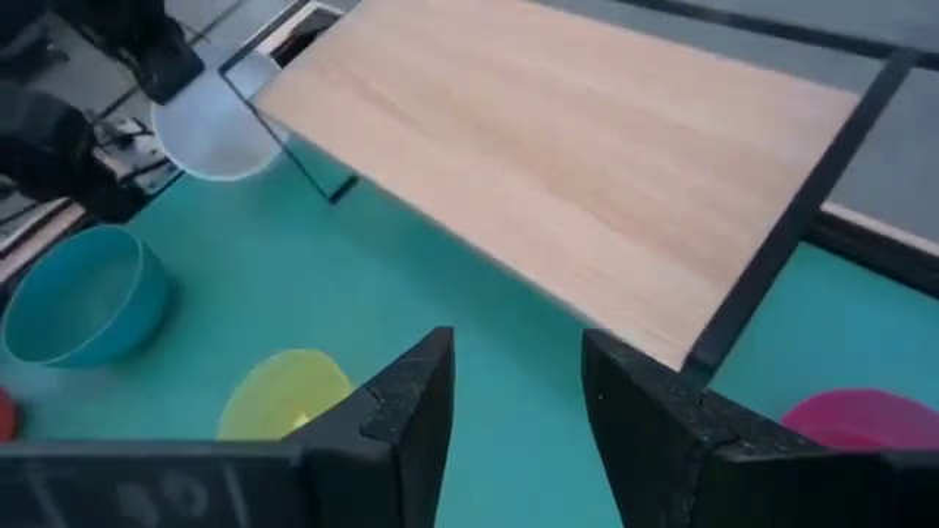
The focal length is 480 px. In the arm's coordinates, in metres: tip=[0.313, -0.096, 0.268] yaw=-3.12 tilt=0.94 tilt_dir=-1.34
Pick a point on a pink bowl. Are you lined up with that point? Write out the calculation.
Pink bowl: at (853, 418)
Where the gripper would land if lowered vertically: (597, 491)
Offset right in the image ≈ 0.169 m
Offset up in the image ≈ 0.035 m
Image right, in the arm's axes = (cos(yaw), sin(yaw)) = (cos(-3.12), sin(-3.12)) = (-1.000, -0.022)
Image up, in the arm's axes = (-sin(yaw), cos(yaw)) = (0.022, -1.000)
Move = offset right × image right + offset up × image up = 0.169 × (-1.000, -0.022) + 0.035 × (0.022, -1.000) = (-0.168, -0.039) m
Goal = tip + move = (0.313, -0.096) + (-0.168, -0.039) = (0.145, -0.135) m
Length of the move = √((-0.168)² + (-0.039)²) = 0.172 m
Lined up (within 0.02 m)? 0.172 ≥ 0.02, so no
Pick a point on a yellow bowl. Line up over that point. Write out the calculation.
Yellow bowl: at (295, 386)
Where the gripper would land if lowered vertically: (597, 491)
Offset right in the image ≈ -0.242 m
Offset up in the image ≈ 0.085 m
Image right, in the arm's axes = (cos(yaw), sin(yaw)) = (cos(-3.12), sin(-3.12)) = (-1.000, -0.022)
Image up, in the arm's axes = (-sin(yaw), cos(yaw)) = (0.022, -1.000)
Move = offset right × image right + offset up × image up = -0.242 × (-1.000, -0.022) + 0.085 × (0.022, -1.000) = (0.244, -0.080) m
Goal = tip + move = (0.313, -0.096) + (0.244, -0.080) = (0.557, -0.176) m
Length of the move = √(0.244² + (-0.080)²) = 0.257 m
Lined up to begin with (within 0.02 m)? 0.257 ≥ 0.02, so no
